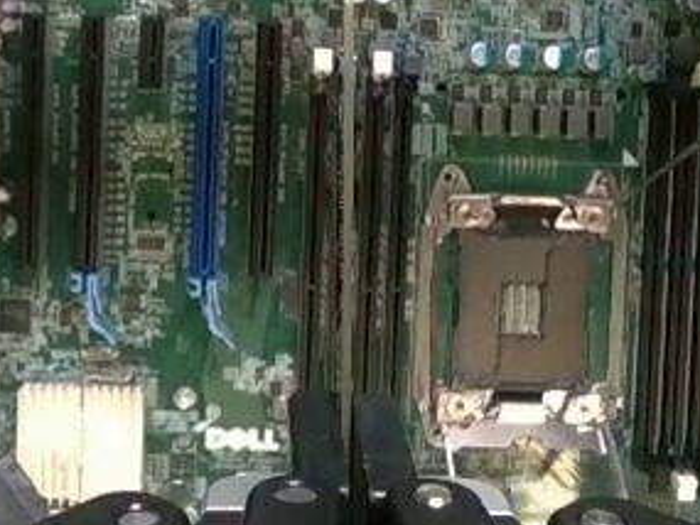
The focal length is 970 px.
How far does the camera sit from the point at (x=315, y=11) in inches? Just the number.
13.4

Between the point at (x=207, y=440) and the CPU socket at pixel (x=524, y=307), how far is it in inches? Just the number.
4.9

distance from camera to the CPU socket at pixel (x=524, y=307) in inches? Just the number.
14.4

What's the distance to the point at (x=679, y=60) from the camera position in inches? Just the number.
14.1

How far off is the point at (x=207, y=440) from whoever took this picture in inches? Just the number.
14.0

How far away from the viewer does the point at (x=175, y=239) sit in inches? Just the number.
13.6

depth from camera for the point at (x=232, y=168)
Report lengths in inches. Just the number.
13.5

